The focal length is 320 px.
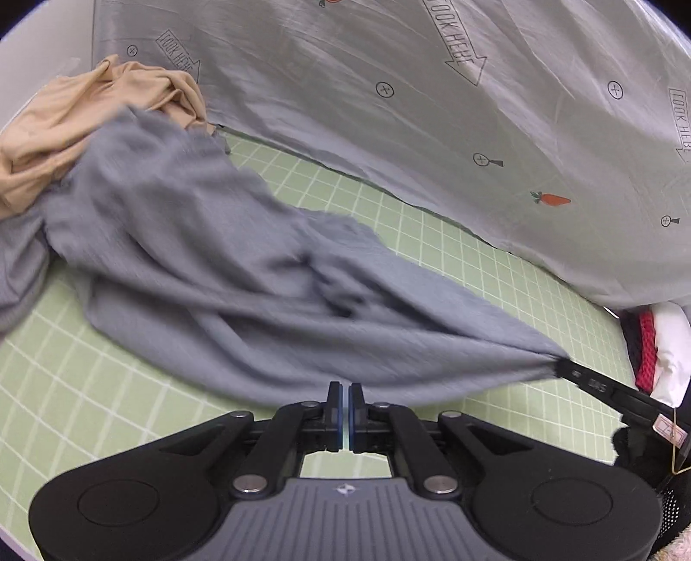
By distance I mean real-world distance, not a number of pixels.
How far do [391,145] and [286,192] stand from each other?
0.650 ft

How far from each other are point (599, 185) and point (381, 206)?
383 mm

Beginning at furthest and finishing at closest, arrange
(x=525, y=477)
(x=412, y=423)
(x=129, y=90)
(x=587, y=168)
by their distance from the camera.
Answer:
(x=587, y=168) → (x=129, y=90) → (x=412, y=423) → (x=525, y=477)

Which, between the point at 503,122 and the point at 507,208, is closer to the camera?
the point at 503,122

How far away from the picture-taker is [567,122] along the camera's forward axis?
32.2 cm

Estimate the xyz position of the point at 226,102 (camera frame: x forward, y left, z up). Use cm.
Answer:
(46.6, 21.7, 38.7)

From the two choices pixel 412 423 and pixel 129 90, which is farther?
pixel 129 90

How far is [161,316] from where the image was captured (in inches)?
10.44

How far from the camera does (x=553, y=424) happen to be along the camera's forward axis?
15.19 inches

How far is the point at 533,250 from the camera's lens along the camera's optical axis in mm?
559

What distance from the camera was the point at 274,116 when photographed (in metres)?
0.476

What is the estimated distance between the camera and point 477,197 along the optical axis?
20.11 inches

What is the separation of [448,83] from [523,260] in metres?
0.374

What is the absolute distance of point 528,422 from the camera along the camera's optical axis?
14.67 inches

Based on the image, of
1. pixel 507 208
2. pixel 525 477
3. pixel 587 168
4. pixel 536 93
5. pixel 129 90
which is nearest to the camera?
pixel 525 477

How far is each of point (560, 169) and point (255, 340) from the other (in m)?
0.502

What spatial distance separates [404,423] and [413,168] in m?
0.514

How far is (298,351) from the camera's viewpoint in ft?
0.891

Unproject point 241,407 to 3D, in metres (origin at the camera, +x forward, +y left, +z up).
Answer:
(0.275, 0.094, -0.084)

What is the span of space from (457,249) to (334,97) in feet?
1.060

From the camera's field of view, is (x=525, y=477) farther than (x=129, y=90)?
No

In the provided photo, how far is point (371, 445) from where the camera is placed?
0.319 ft

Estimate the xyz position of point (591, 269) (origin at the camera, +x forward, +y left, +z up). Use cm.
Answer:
(54.4, -53.0, 9.8)
